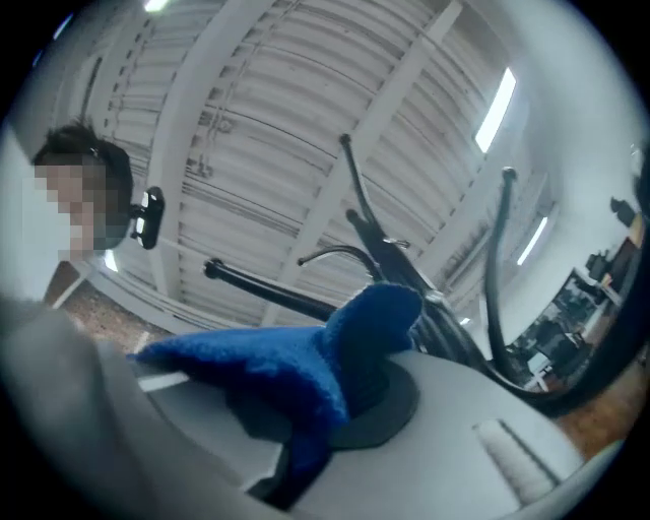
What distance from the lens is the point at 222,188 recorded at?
4.440 ft

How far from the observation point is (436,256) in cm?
190.5

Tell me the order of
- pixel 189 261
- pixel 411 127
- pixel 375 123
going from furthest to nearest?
pixel 189 261
pixel 411 127
pixel 375 123

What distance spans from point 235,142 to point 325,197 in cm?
105.8

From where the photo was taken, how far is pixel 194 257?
5.638ft

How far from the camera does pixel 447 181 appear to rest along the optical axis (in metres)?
1.53

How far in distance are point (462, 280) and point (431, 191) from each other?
5.515 ft

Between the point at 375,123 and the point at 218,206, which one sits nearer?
the point at 375,123

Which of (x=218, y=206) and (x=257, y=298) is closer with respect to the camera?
(x=218, y=206)

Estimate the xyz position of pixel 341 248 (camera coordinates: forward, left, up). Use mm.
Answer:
(293, -26, 16)

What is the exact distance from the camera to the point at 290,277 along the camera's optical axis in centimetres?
175.6

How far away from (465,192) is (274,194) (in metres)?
2.51

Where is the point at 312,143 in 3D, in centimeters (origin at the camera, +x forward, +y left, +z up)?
(125.8, 15.1, 107.4)

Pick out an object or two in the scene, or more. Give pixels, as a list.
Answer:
- black pole (401, 269)
- fabric (305, 372)

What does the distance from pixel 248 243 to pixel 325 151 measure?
1335mm

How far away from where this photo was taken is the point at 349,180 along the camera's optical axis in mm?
1248

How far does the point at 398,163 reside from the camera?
140.5 cm

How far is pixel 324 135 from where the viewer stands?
1.23 meters
